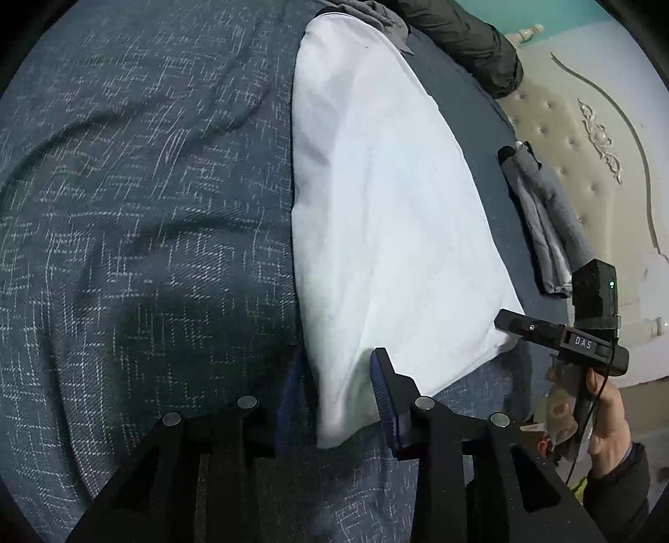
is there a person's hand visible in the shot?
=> Yes, on the right
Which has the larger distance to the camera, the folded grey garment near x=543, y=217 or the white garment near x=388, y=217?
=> folded grey garment
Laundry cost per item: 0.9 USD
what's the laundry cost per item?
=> The laundry cost is 0.9 USD per item.
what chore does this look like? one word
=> Folding
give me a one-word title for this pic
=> Laundry
